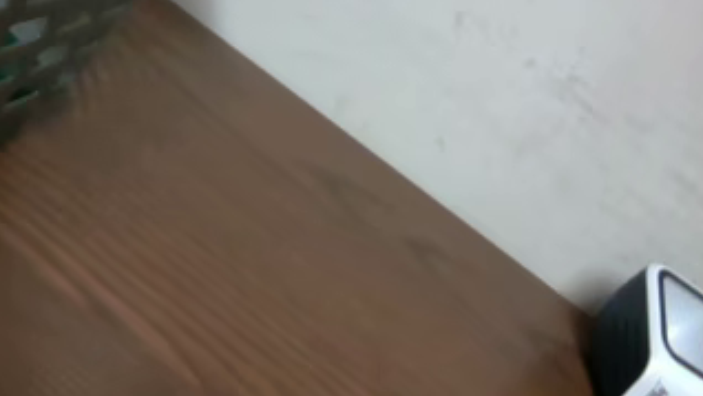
Input: Pixel [531, 133] closer than 34 cm to the lens? (Y/N)
Output: N.
Input: Pixel [5, 16] closer than 40 cm to the lens? (Y/N)
Output: Y.
Input: Pixel [18, 116] closer than 21 cm to the lens? (Y/N)
Output: N.
Input: Pixel [162, 290] closer than 20 cm to the lens? (Y/N)
Output: N.
